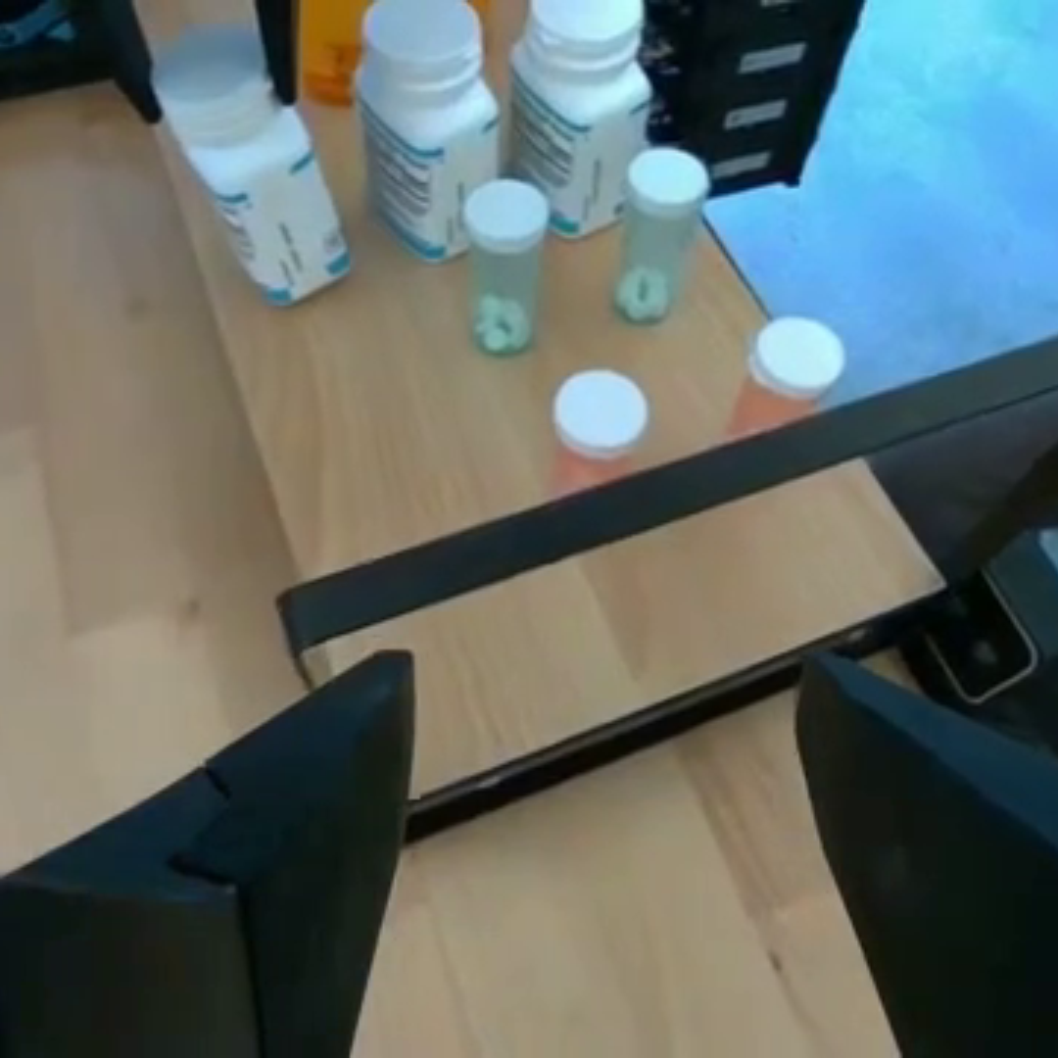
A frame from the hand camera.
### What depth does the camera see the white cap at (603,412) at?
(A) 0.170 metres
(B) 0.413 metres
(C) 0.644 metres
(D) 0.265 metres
D

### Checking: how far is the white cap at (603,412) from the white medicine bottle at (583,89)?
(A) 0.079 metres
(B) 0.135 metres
B

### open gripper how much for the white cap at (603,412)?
0.026 metres

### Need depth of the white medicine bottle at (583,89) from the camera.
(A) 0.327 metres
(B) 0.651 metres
A

